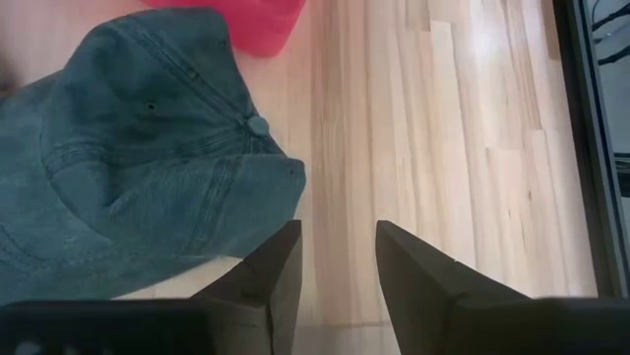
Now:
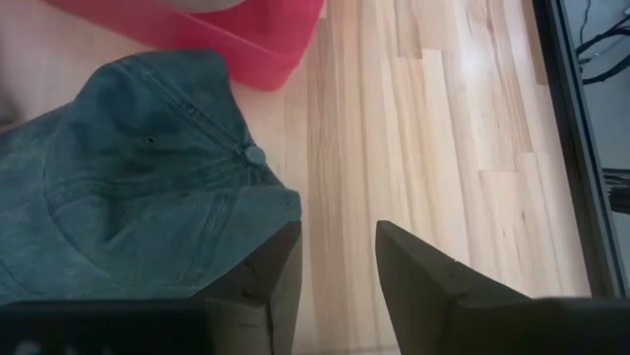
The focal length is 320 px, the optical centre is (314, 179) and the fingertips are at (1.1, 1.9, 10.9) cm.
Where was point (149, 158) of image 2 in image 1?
[149, 126]
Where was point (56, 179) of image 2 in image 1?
[53, 144]
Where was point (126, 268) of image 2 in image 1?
[128, 235]
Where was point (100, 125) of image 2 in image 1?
[97, 89]
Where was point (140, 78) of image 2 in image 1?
[137, 38]
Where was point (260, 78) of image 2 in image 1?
[258, 43]
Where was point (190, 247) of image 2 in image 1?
[192, 214]
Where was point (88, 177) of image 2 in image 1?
[86, 142]
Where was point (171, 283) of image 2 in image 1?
[174, 251]
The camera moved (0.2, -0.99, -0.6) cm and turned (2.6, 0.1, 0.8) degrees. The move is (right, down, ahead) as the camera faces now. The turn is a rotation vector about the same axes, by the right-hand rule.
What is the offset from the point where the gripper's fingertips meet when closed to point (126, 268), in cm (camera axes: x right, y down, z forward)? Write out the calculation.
In image 1: (128, 235)
Lens distortion: small
Corrected for the turn = (128, 235) rotated by (-2.6, -0.1, -0.8) degrees = (126, 253)
Parallax in y = 253 - 268 = -15 px
Pixels from centre = 253 - 179 = 74 px
Depth = (focal length * move down - pixels from centre * move ahead) / parallax = (320 * (-0.99) - 74 * (-0.6)) / (-15) = (-316.8 - (-44.4)) / (-15) = -272.4 / (-15) = 18.2 cm
Right of the camera ~ -10.8 cm
Down from the camera ~ 5.2 cm
Offset = (right, down, depth) - fingertips = (-10.8, 5.2, 18.2) - (1.1, 1.9, 10.9) = (-11.9, 3.3, 7.3) cm
Between the fingers? no
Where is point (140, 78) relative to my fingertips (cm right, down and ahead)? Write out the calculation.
In image 1: (137, 38)
Lens distortion: small
Corrected for the turn = (137, 38) rotated by (-2.6, -0.1, -0.8) degrees = (138, 57)
Parallax in y = 57 - 78 = -21 px
Pixels from centre = 57 - 179 = -122 px
Depth = (focal length * move down - pixels from centre * move ahead) / parallax = (320 * (-0.99) - (-122) * (-0.6)) / (-21) = (-316.8 - 73.2) / (-21) = -390 / (-21) = 18.6 cm
Right of the camera = (x - centre x) * depth / focal length = (140 - 314) * 18.6 / 320 = -10.1 cm
Down from the camera = (y - centre y) * depth / focal length = (78 - 179) * 18.6 / 320 = -5.9 cm
Offset = (right, down, depth) - fingertips = (-10.1, -5.9, 18.6) - (1.1, 1.9, 10.9) = (-11.2, -7.8, 7.7) cm
Between the fingers? no
